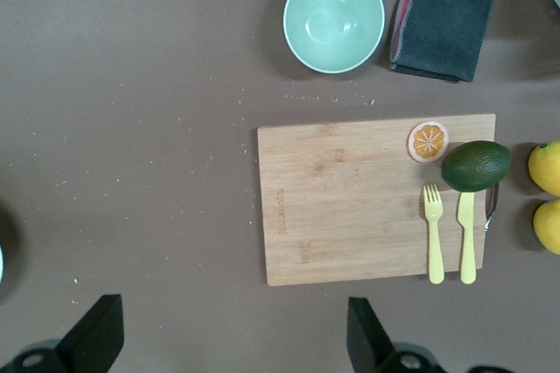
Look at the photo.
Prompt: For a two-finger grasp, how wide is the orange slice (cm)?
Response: About 5.6 centimetres.

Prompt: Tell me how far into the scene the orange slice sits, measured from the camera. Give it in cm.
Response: About 51.9 centimetres.

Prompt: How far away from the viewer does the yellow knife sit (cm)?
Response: About 54.2 centimetres.

